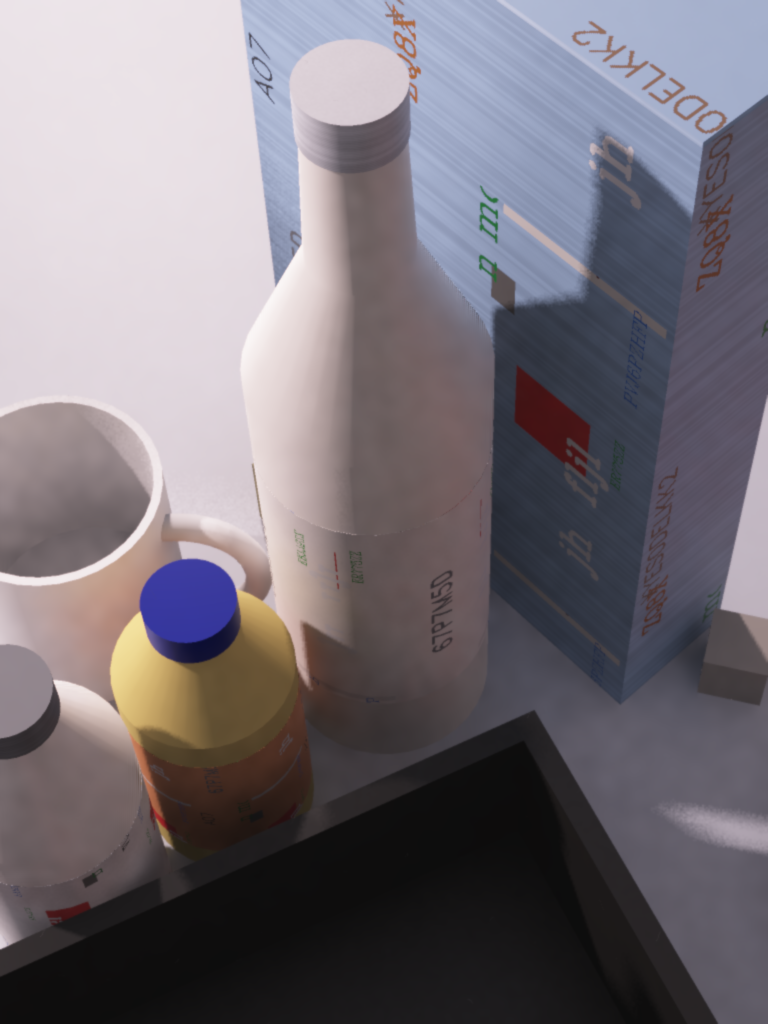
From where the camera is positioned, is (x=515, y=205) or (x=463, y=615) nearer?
(x=515, y=205)

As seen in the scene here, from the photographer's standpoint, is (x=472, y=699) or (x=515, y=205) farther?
(x=472, y=699)

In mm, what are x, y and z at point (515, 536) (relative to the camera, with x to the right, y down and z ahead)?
(48, 9, 708)

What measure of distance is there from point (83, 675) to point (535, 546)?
6.75 inches

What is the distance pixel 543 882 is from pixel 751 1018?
0.084 m

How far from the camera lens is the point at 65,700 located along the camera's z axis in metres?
0.574

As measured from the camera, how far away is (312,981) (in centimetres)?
67.0

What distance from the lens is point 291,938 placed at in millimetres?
678

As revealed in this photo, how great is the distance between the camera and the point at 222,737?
0.617 meters

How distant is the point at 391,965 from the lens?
2.204ft

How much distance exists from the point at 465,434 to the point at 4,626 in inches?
8.24

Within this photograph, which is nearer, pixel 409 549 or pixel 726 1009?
pixel 409 549

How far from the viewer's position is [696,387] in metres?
0.578

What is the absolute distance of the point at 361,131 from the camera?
0.482 m

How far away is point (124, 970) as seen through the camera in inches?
25.12

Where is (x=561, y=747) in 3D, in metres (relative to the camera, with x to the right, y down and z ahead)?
(0.065, 0.086, 0.718)

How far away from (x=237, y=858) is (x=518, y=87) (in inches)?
10.05
